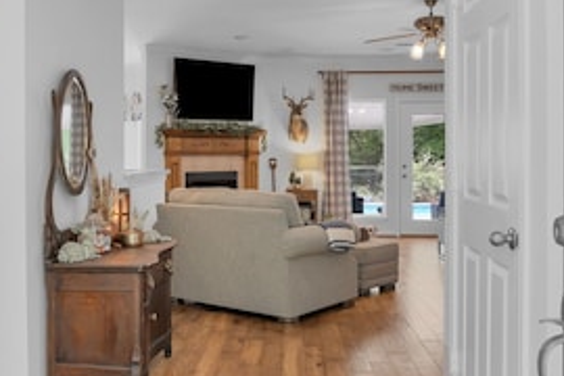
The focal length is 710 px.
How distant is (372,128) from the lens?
34.2ft

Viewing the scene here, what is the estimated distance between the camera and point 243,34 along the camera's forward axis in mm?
8402

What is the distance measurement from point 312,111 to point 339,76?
625mm

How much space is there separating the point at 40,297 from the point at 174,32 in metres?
5.44

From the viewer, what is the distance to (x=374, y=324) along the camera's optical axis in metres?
5.03

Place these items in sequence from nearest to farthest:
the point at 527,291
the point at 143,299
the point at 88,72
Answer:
the point at 527,291 → the point at 143,299 → the point at 88,72

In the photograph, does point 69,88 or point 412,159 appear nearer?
point 69,88

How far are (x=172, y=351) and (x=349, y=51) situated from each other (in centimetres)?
647

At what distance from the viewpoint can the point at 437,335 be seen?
4.76 meters

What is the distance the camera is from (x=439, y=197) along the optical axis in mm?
10343

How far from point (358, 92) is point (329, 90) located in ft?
1.51

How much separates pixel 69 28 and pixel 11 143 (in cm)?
92

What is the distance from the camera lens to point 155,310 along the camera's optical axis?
12.1 feet

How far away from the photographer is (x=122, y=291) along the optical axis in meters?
3.27

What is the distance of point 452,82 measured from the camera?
292 cm

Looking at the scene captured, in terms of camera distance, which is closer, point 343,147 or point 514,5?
point 514,5

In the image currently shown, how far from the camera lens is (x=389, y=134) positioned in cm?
1039

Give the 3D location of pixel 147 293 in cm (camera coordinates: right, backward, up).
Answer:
(-65, -336, -51)

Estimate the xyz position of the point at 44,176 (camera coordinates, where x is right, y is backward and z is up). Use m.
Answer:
(-1.15, -3.32, 0.06)

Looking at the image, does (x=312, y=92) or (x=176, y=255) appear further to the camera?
(x=312, y=92)

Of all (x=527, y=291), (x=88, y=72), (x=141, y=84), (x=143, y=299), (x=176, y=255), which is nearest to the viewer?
(x=527, y=291)

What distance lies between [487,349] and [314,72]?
318 inches

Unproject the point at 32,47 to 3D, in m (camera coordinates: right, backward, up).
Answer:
(-1.13, -3.09, 0.64)
